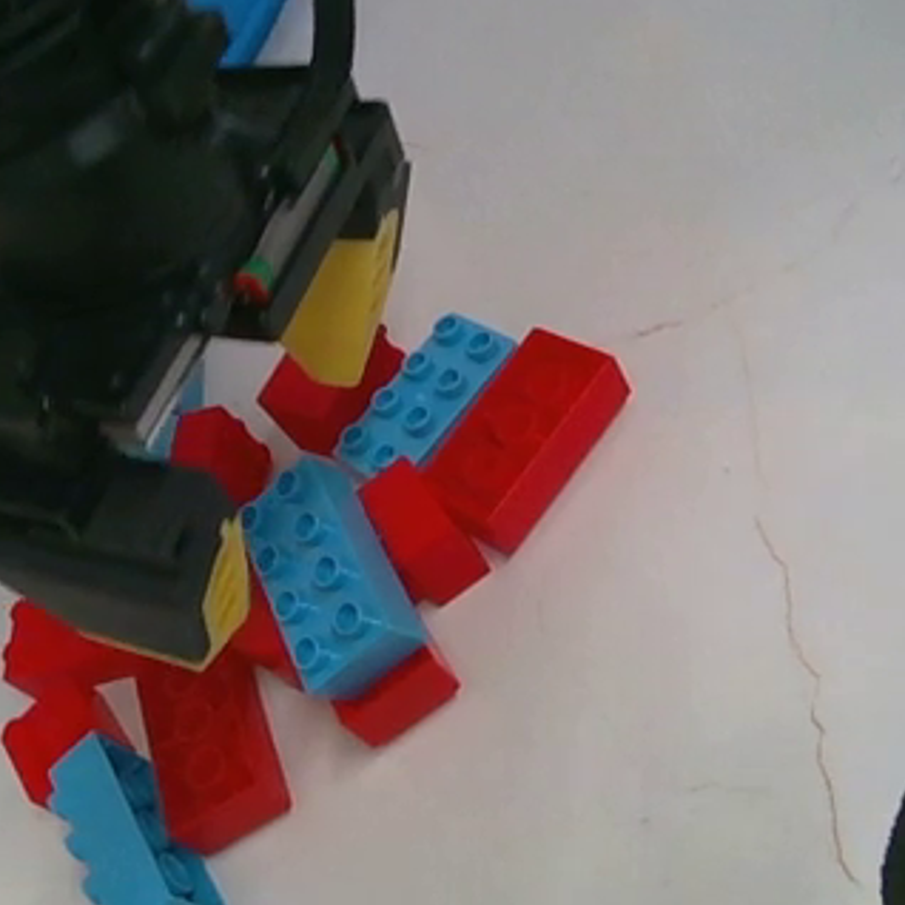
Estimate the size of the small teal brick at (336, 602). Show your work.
Real span ~ 6.5 cm
Edge pixels: (276, 482), (374, 678)
Apparent span = sqrt((374 - 276)**2 + (678 - 482)**2) = 219 px
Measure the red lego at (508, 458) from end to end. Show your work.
Real span ~ 6.6 cm
Edge pixels: (460, 522), (591, 349)
Apparent span = sqrt((591 - 460)**2 + (522 - 349)**2) = 217 px
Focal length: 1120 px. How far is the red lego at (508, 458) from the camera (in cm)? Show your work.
Distance = focal length * real span / apparent span = 1120 * 6.6 / 217 = 34.1 cm
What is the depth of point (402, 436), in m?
0.359
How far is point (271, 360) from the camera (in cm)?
44.0
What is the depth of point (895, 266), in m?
0.327
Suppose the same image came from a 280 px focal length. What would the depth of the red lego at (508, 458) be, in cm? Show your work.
Distance = focal length * real span / apparent span = 280 * 6.6 / 217 = 8.5 cm
